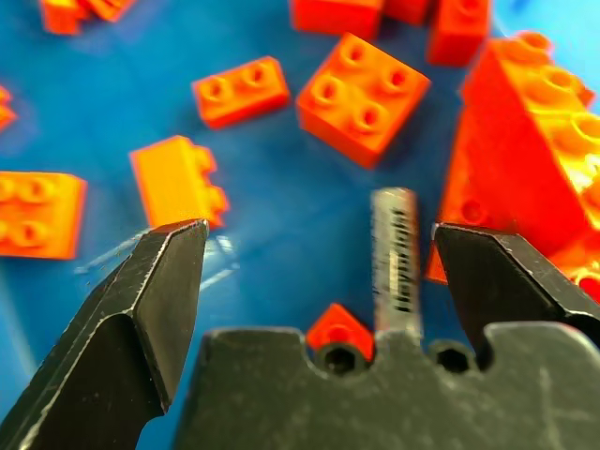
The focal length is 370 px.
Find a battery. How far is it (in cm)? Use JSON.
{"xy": [394, 258], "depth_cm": 11.9}
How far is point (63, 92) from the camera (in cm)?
15.4
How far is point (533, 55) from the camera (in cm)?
9.7
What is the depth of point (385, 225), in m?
0.122
